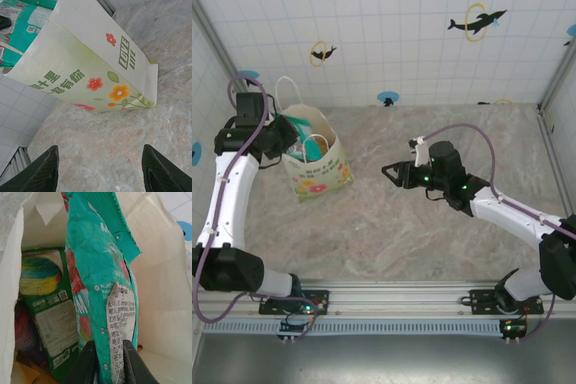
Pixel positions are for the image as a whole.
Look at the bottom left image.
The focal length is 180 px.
1. Quick one: depth of the spot at (25, 308)? [centimetres]
21.9 cm
2. Find the distance between the spot at (158, 241) and the camera. [centimetres]
19.7 cm
3. Distance between the teal packet at pixel (97, 291) and the spot at (37, 274) please
[centimetres]
16.4 cm
4. Let me know the depth of the teal packet at pixel (97, 291). [centimetres]
7.4 cm
